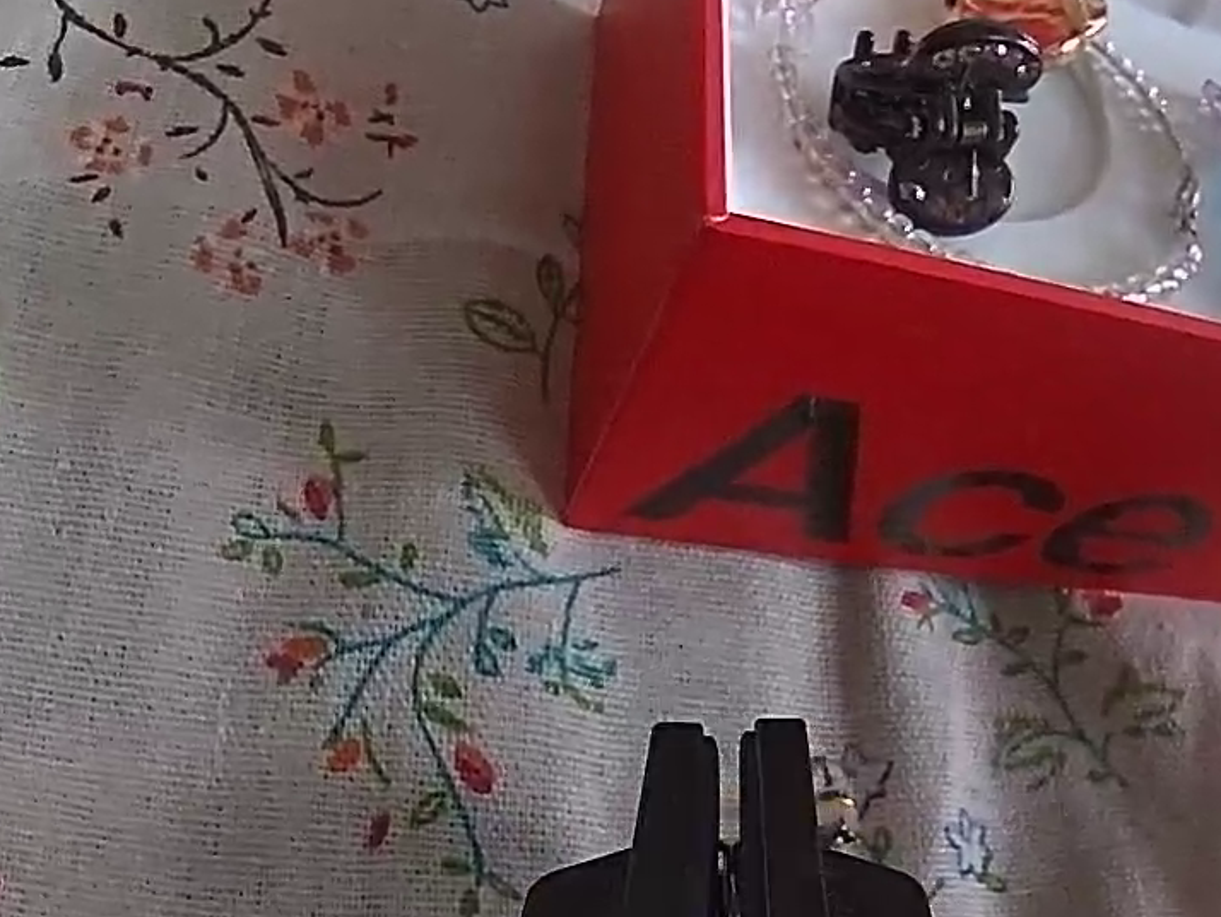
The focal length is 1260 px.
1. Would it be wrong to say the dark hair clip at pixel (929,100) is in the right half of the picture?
no
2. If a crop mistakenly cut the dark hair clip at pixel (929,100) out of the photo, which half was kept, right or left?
left
